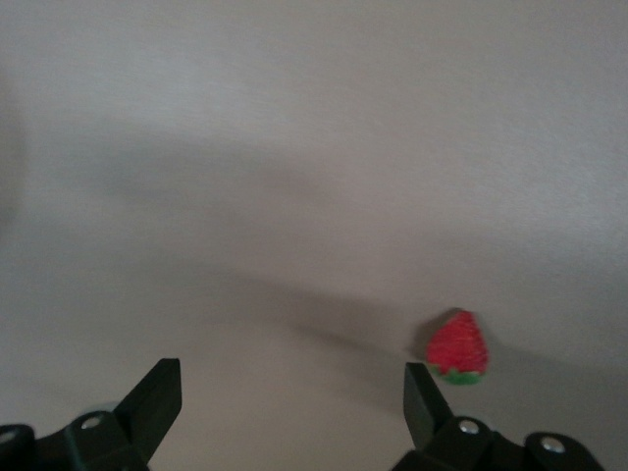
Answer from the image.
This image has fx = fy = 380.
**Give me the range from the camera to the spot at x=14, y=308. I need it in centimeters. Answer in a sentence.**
Seen from the camera, the spot at x=14, y=308 lies at a depth of 25.4 cm.

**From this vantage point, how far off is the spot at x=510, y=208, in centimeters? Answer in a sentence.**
The spot at x=510, y=208 appears at a camera distance of 19.0 cm.

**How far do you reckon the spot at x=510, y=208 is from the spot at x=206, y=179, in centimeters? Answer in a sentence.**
The 3D distance between the spot at x=510, y=208 and the spot at x=206, y=179 comes to 16.3 cm.

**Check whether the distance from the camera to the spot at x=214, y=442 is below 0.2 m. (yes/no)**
No

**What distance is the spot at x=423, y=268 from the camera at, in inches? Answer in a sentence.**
The spot at x=423, y=268 lies at roughly 8.0 in from the camera.

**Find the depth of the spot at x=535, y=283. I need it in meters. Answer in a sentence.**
The estimated depth of the spot at x=535, y=283 from the camera is 0.195 m.

